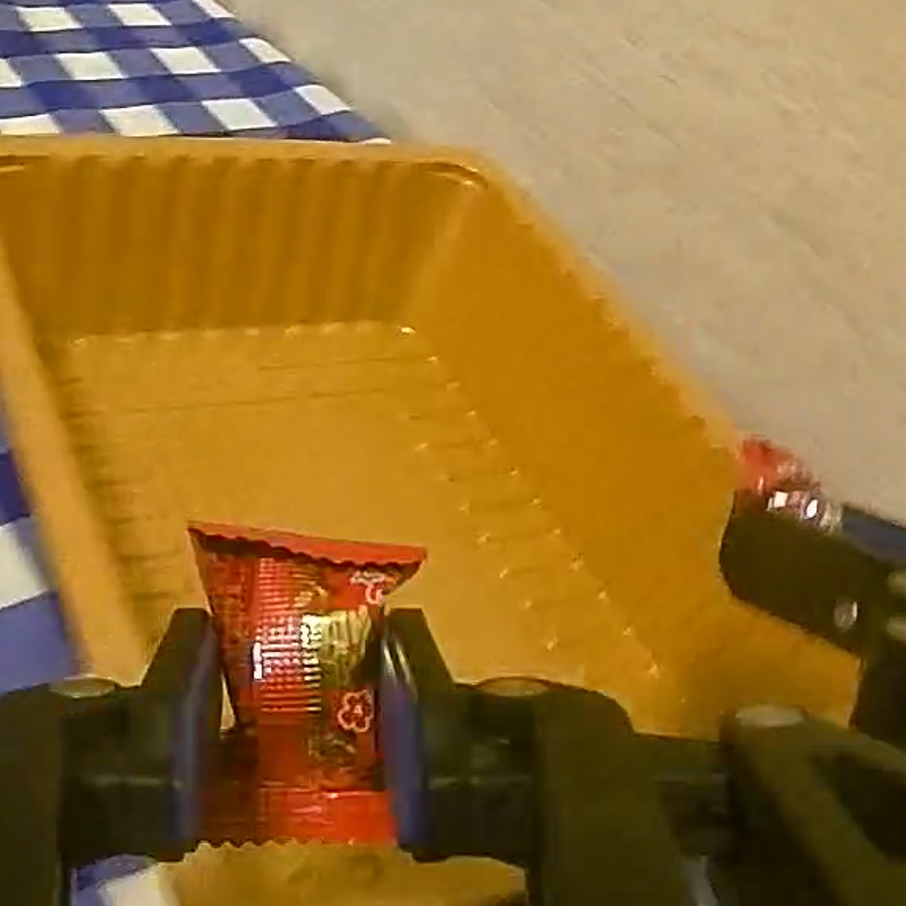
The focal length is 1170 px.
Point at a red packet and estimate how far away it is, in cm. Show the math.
Position in the image: (295, 602)
Endpoints: (279, 838), (307, 536)
Apparent size = sqrt((307 - 279)**2 + (838 - 536)**2) = 303 px
Actual size ~ 4.0 cm
Distance = focal length * actual size / apparent size = 1170 * 4.0 / 303 = 15.4 cm
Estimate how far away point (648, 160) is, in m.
0.466
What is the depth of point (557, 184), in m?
0.507
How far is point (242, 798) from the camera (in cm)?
14.0
